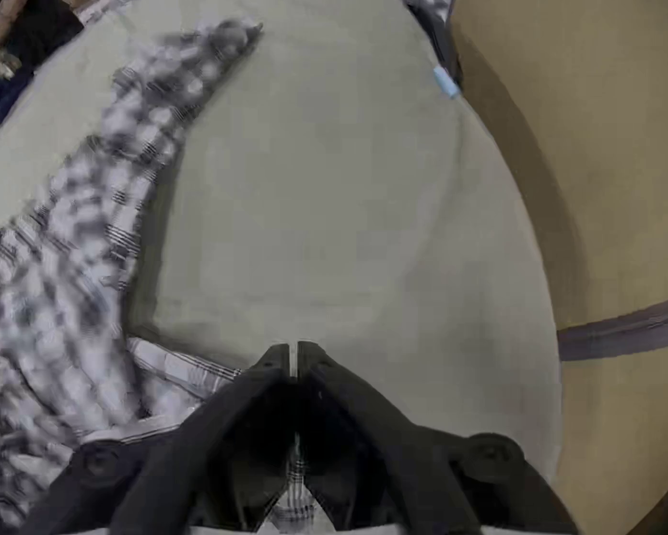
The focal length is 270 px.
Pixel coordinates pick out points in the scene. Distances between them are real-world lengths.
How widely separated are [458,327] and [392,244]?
0.224ft

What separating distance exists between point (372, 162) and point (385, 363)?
141 mm

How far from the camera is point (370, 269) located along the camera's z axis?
0.172 meters

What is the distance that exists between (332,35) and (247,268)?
11.50 inches

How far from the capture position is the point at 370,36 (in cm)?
24.7

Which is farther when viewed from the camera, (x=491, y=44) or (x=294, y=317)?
(x=491, y=44)

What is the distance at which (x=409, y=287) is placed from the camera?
0.551 feet

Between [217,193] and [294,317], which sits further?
[217,193]

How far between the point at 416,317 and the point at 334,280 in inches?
2.18

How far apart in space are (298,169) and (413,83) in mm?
157

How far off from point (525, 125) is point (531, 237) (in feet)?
1.763

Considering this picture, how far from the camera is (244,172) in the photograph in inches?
7.64

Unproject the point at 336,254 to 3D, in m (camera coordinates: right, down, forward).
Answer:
(0.002, -0.008, 0.175)

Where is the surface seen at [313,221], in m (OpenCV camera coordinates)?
(-0.014, -0.031, 0.182)

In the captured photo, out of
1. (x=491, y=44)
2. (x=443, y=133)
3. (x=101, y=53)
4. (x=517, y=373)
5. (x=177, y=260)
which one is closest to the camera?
(x=517, y=373)

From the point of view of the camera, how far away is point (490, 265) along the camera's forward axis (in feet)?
0.559

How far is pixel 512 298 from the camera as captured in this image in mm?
163

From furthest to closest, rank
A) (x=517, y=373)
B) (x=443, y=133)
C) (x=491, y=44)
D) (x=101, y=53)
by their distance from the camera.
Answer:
(x=491, y=44) > (x=101, y=53) > (x=443, y=133) > (x=517, y=373)

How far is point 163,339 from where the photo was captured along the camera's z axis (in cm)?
15.9

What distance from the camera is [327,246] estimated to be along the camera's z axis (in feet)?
0.579

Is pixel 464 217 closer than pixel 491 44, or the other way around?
pixel 464 217

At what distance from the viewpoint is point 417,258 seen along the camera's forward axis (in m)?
0.173

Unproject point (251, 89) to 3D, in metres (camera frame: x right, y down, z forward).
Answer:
(-0.078, -0.175, 0.221)
